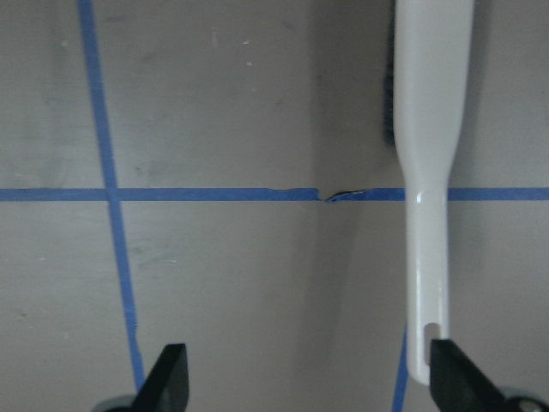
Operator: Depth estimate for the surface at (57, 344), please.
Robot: 0.349 m
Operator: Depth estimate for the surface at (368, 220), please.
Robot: 0.301 m
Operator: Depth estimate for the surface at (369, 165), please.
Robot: 0.286 m
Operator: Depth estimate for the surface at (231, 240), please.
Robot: 0.310 m
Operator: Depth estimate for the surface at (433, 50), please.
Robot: 0.215 m
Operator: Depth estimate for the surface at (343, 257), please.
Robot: 0.314 m
